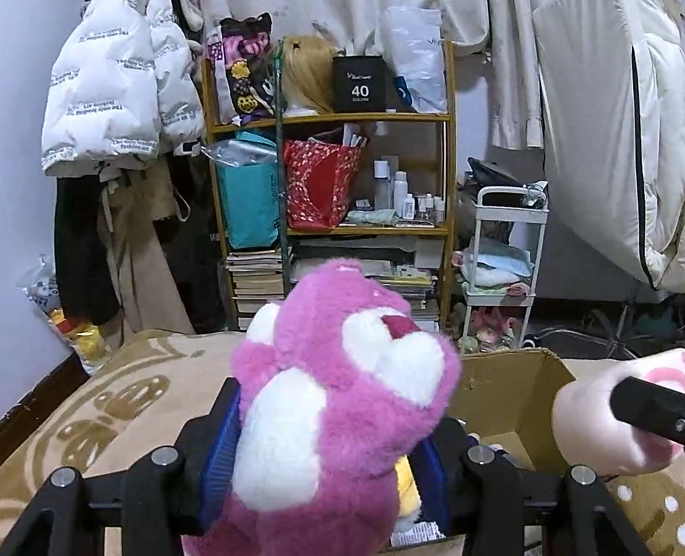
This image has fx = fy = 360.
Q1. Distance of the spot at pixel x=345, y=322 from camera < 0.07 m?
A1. No.

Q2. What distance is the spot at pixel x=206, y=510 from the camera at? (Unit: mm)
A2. Roughly 61 mm.

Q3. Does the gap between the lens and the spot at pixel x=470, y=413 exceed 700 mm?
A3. No.

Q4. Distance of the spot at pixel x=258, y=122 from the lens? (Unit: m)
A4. Roughly 0.914 m.

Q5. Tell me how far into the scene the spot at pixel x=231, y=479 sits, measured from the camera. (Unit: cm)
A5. Roughly 8.0 cm.

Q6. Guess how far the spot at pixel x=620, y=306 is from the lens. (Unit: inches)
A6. Roughly 48.7 in.

